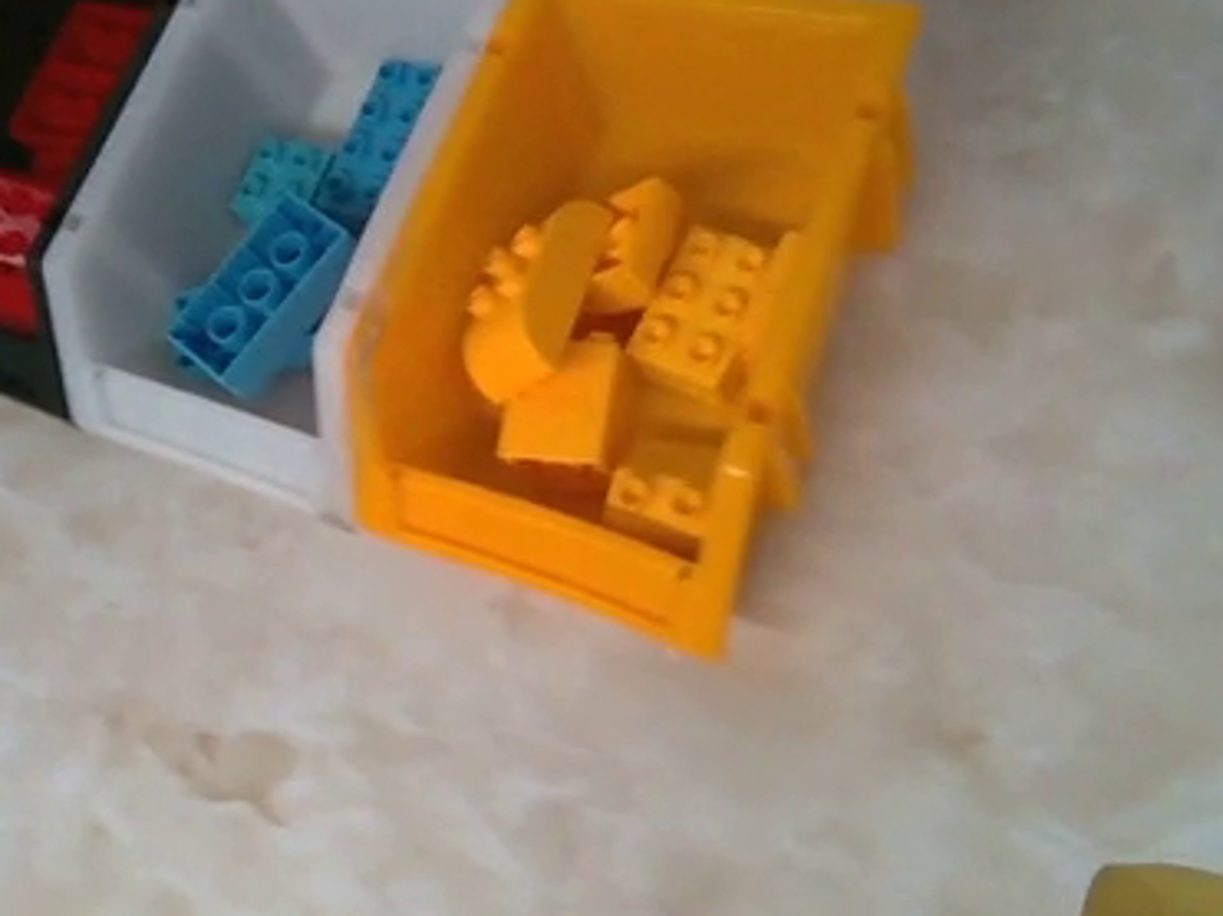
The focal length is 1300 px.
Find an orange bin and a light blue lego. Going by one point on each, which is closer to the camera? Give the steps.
Orange bin: pixel (756, 100), depth ≈ 38.6 cm
Light blue lego: pixel (245, 324), depth ≈ 42.6 cm
Comparison: 38.6 < 42.6
Closer to the camera: orange bin
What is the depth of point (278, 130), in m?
0.493
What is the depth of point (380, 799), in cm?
40.4
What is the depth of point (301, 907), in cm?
40.1
